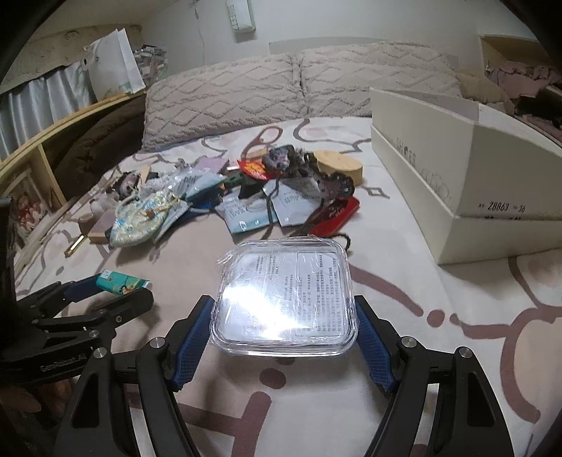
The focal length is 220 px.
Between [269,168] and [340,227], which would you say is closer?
[340,227]

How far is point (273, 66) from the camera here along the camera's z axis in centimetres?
61.2

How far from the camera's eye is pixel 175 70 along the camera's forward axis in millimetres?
921

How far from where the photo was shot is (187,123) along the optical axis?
25.28 inches

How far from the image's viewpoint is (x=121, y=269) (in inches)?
7.99

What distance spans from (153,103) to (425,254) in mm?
999

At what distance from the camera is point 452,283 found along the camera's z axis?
0.125m

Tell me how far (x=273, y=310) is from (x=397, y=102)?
0.253 metres

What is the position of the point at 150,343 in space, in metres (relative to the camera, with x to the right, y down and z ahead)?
(-0.053, 0.041, 0.069)

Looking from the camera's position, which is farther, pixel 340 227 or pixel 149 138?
pixel 149 138

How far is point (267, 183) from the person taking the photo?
0.835 ft

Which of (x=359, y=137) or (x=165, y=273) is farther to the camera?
(x=359, y=137)

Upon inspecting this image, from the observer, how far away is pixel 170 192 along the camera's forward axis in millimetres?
268

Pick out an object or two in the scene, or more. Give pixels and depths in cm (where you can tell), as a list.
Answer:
- open cream shoebox (466, 189): 10.4 cm
- round wooden lid (339, 167): 24.8 cm
- clear plastic box (284, 298)

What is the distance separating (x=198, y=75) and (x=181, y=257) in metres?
0.827

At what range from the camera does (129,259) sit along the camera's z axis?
213mm

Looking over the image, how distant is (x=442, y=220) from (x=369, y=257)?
0.223 ft

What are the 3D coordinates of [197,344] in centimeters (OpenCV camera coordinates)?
(-3.8, 4.6, 8.4)
